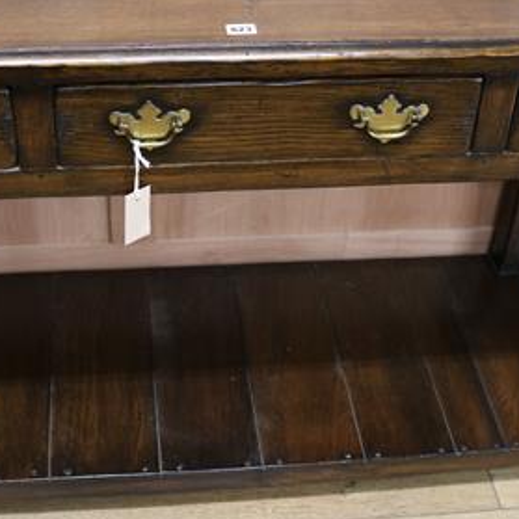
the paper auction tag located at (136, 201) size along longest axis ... 0.4 ft
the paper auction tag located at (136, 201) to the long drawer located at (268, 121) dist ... 0.6 ft
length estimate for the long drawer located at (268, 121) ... 1.8 ft
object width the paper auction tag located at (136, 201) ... 0.1 ft
